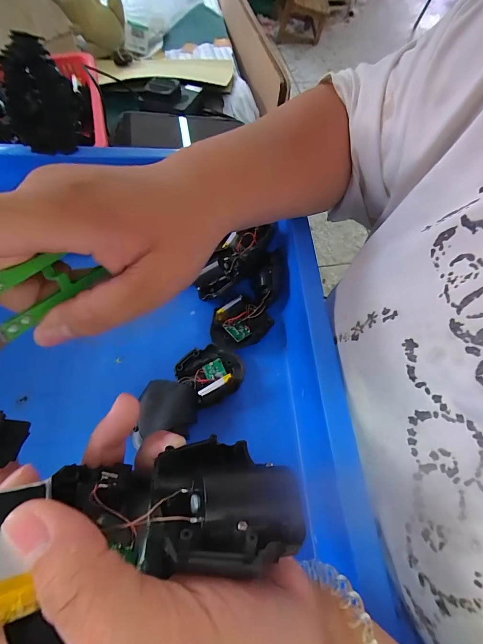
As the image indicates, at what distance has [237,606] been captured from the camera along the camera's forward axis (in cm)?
9.0

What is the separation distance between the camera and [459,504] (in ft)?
0.52

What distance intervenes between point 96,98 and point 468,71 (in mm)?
405

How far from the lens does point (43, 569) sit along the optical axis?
8.1cm

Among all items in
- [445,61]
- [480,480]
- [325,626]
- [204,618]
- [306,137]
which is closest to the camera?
[204,618]

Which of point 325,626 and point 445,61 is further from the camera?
point 445,61

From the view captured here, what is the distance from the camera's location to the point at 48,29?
1.699 feet

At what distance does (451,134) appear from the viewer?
0.19 m

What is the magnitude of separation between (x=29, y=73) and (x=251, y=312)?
0.28m

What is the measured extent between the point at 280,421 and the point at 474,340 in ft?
0.54

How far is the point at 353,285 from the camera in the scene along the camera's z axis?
0.812 ft

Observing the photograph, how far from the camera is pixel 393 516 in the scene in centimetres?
18.7

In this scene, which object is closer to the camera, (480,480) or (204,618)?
(204,618)

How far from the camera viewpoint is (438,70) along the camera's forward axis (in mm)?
193

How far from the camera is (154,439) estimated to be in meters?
0.14

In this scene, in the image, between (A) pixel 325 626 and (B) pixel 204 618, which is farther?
(A) pixel 325 626

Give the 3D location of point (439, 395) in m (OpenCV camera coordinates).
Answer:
(0.114, 0.042, 0.187)

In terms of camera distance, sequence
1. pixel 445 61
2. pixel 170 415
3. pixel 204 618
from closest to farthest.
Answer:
pixel 204 618, pixel 445 61, pixel 170 415

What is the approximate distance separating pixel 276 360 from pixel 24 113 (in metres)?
0.33

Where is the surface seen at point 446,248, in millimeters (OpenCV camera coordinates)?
(115, -41, 184)

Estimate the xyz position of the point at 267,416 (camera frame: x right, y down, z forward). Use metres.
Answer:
(0.023, 0.084, 0.290)

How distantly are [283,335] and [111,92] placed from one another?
0.48 metres

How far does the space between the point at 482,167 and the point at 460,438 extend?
14.5 centimetres
